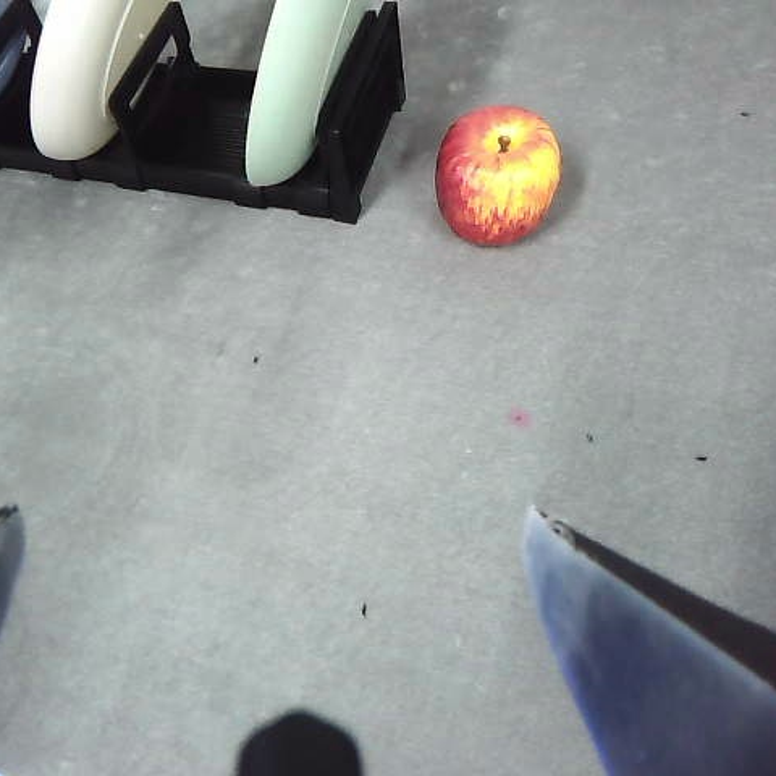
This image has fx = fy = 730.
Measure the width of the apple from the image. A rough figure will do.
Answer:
In reality, the apple is 7 cm wide.
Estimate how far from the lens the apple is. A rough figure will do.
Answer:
The z-distance from the camera to the apple is 40 cm.
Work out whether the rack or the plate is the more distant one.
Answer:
Looking at the rack and the plate, the one further back is the rack.
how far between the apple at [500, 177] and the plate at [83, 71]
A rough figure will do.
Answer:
The distance of the apple from the plate is about 24 cm.
